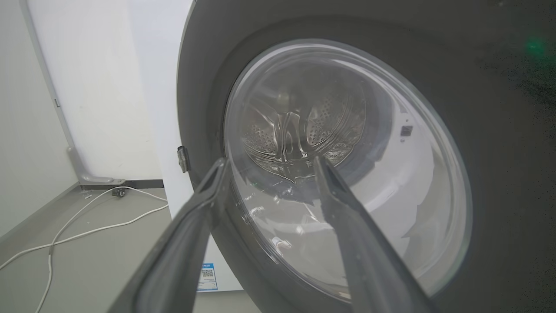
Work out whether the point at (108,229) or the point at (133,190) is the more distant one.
point at (133,190)
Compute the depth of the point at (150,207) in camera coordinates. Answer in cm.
97.4
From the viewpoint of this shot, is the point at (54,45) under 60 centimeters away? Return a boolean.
False
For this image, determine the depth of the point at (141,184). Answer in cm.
109.8
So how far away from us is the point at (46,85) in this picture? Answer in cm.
84.5
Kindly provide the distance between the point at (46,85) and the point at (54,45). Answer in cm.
16.9
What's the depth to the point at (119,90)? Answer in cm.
90.3
